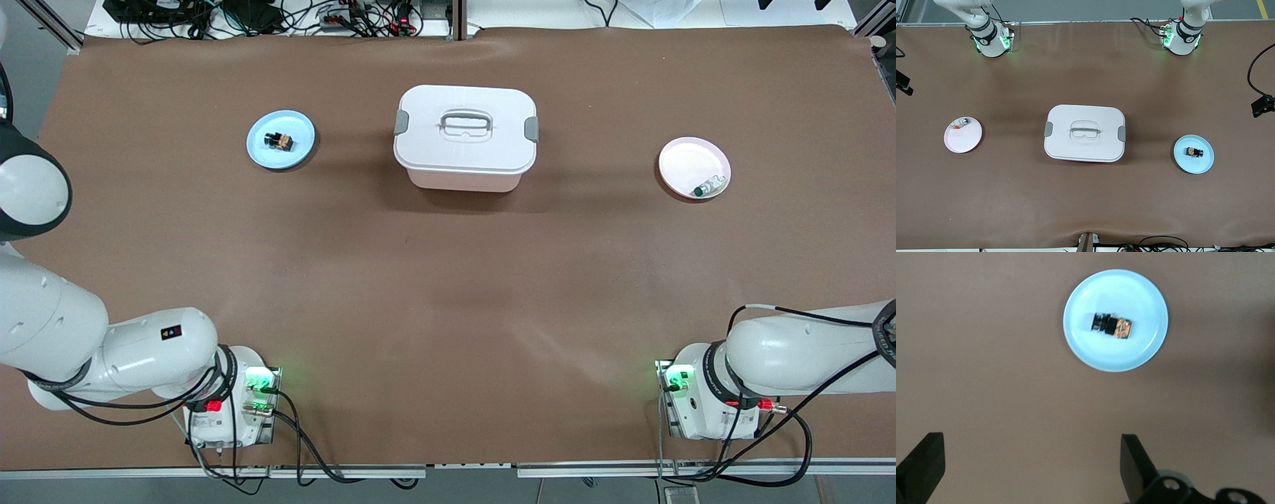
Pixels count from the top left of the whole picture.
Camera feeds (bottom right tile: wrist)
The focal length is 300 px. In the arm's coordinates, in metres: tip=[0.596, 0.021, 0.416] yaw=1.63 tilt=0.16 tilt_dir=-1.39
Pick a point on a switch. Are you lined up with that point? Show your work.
Switch: at (1114, 327)
Where the gripper would land: (1081, 346)
Error right in the picture ≈ 0.060 m
Error up in the picture ≈ 0.037 m
Picture right, in the arm's axes = (cos(yaw), sin(yaw)) = (cos(1.63), sin(1.63)) = (-0.059, 0.998)
Picture up, in the arm's axes = (-sin(yaw), cos(yaw)) = (-0.998, -0.059)
Move = error right · picture right + error up · picture up = 0.060 · (-0.059, 0.998) + 0.037 · (-0.998, -0.059) = (-0.040, 0.058) m
Goal = tip + move = (0.596, 0.021) + (-0.040, 0.058) = (0.556, 0.079) m
Length of the move = √((-0.040)² + 0.058²) = 0.070 m
Lined up (within 0.02 m)? 0.070 ≥ 0.02, so no
